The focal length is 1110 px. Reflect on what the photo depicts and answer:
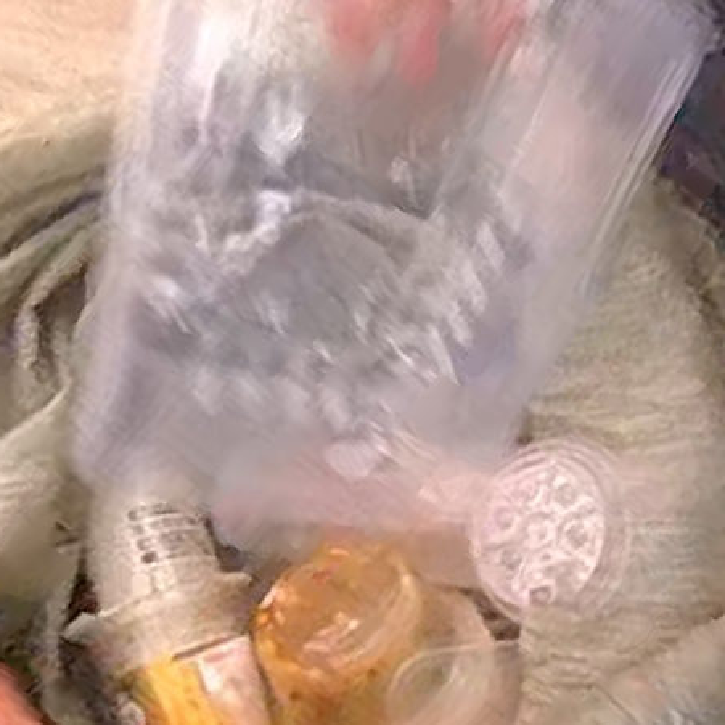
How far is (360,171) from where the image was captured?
383 millimetres

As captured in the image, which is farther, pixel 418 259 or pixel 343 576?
pixel 343 576

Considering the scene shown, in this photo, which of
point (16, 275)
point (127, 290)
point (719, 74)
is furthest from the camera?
point (16, 275)

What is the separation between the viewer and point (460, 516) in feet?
1.752

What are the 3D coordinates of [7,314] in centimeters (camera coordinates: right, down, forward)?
(-15.7, -2.1, 51.4)

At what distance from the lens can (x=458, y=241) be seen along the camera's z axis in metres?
0.404

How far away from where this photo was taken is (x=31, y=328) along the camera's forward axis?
0.516 m

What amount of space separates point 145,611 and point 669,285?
0.290 metres

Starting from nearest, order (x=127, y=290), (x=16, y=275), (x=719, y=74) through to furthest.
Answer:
(x=127, y=290) → (x=719, y=74) → (x=16, y=275)

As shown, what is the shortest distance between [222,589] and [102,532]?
0.064m

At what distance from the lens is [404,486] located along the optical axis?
1.770 ft

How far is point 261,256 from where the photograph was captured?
1.304ft

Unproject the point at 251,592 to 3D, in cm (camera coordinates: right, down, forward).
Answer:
(-5.5, 11.6, 56.0)

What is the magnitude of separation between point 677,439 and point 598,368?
50 millimetres

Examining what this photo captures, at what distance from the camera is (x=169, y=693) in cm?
52.9

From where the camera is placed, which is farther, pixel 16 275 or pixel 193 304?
pixel 16 275

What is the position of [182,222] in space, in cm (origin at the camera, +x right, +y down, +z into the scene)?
(-6.0, -4.7, 38.7)

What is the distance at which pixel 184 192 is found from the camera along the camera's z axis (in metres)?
0.382

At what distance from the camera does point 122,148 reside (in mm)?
372

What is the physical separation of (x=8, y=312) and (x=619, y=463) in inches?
11.02

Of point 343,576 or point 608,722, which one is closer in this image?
point 608,722

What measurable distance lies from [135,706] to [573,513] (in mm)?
226
